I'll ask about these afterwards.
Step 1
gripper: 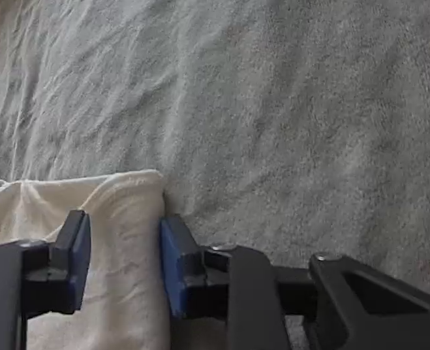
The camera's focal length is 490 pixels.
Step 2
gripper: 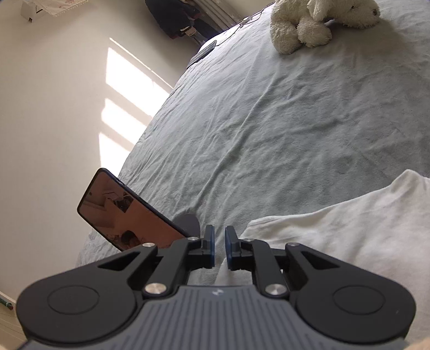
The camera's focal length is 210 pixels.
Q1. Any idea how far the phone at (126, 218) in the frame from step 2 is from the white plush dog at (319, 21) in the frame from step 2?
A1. 45.9cm

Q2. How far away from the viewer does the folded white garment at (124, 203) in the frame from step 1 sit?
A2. 15.7cm

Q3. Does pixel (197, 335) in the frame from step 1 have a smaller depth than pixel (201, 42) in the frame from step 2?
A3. Yes

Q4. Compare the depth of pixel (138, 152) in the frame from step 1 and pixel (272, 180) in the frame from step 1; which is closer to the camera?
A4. Pixel (272, 180) in the frame from step 1

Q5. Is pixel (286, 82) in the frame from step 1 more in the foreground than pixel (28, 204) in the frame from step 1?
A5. Yes

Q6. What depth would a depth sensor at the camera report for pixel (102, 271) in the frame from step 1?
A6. 15.4cm

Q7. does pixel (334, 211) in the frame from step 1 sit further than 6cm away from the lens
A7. Yes

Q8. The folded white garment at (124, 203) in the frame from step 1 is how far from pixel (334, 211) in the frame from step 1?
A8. 6.7cm

